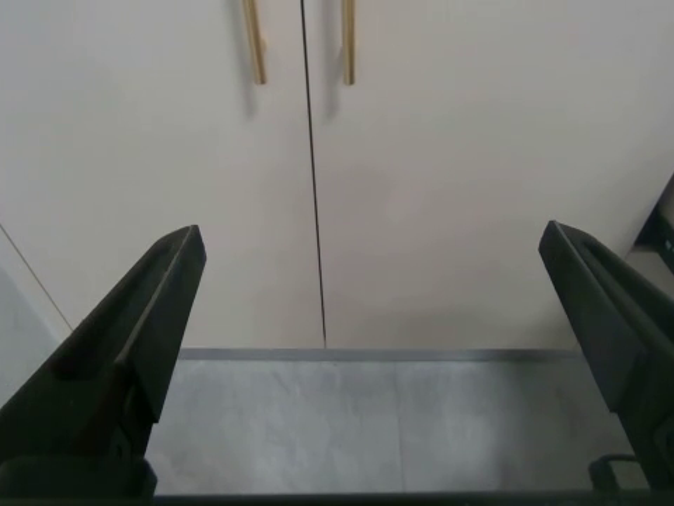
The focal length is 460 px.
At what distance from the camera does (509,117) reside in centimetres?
43.8

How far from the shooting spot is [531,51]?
396 millimetres

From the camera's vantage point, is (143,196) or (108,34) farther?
(143,196)

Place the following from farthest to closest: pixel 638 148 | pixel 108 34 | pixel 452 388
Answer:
pixel 452 388
pixel 638 148
pixel 108 34

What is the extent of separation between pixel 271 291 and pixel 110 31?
34.4 cm

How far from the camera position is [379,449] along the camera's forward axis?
69.5cm

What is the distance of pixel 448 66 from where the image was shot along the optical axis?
1.329ft

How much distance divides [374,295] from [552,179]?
10.25 inches

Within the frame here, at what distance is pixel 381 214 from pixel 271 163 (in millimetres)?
134

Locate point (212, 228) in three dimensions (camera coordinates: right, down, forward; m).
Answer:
(-0.146, -0.029, 0.538)

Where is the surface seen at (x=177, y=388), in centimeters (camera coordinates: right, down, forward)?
(-27.0, 22.8, 76.9)

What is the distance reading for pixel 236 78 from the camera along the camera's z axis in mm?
414

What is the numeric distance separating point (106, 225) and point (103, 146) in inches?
4.34

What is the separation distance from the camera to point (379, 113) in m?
0.436

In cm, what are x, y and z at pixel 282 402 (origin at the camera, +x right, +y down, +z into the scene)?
(-9.0, 24.5, 74.8)

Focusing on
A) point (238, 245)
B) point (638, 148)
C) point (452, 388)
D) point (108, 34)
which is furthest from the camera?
point (452, 388)

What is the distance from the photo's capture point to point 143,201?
0.512 m

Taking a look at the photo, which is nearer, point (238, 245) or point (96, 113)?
point (96, 113)

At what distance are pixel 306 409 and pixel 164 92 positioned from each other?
0.524m

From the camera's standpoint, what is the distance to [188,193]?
1.651 feet

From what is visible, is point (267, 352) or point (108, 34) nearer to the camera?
point (108, 34)

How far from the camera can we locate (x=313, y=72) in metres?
0.409

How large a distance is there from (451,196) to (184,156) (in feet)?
0.937
